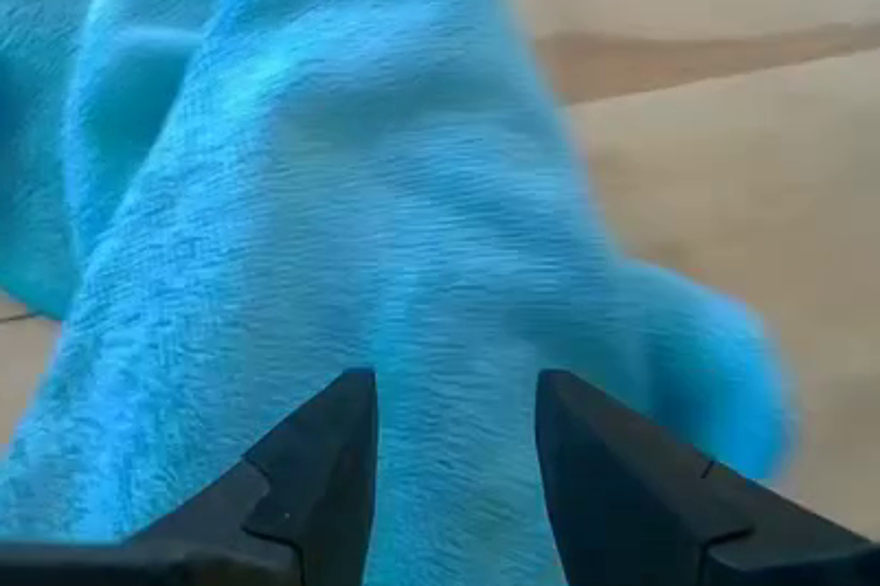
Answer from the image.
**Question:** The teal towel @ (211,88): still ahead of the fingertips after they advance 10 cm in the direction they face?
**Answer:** No

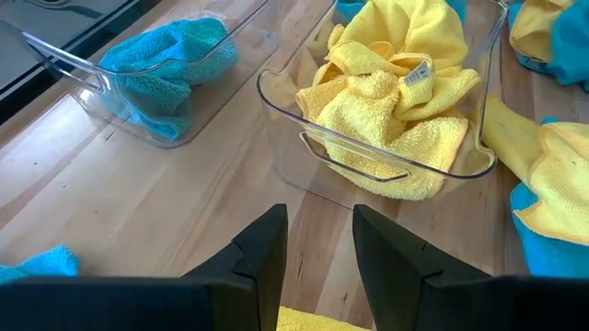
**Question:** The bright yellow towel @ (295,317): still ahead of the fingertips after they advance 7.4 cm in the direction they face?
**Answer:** No

